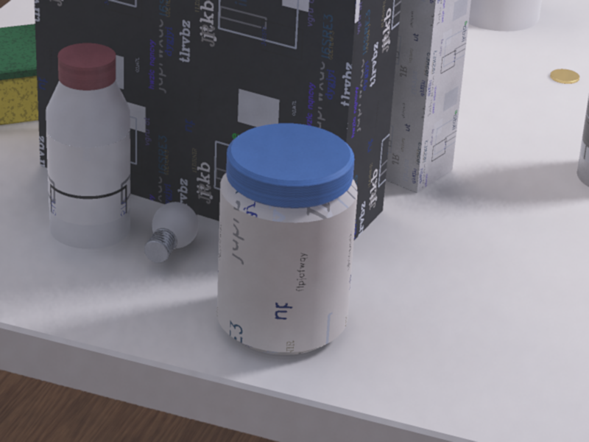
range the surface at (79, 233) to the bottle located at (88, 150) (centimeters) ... 5.1
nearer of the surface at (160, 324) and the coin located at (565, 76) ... surface at (160, 324)
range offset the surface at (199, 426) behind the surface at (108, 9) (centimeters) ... 116.3
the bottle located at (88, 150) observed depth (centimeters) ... 86.9
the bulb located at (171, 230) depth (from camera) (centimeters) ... 88.5
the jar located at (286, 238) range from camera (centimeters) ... 78.2
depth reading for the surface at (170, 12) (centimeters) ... 88.2
